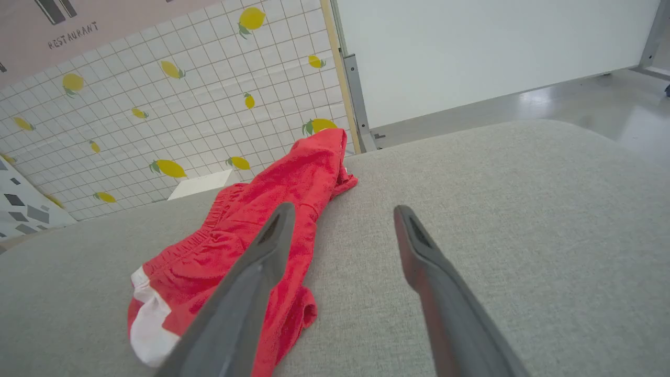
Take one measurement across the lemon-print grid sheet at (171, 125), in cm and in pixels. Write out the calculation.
Real span ≈ 49.4 cm
Endpoints: (148, 28), (184, 179)
Apparent span = √((184 - 148)² + (179 - 28)²) = 155 px
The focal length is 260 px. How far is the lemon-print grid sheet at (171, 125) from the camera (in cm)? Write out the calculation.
Distance = focal length × real span / apparent span = 260 × 49.4 / 155 = 82.9 cm
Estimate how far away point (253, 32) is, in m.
0.696
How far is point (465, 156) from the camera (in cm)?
32.3
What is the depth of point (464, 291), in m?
0.067
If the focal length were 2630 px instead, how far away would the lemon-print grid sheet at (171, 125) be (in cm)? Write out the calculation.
Distance = focal length × real span / apparent span = 2630 × 49.4 / 155 = 838.2 cm
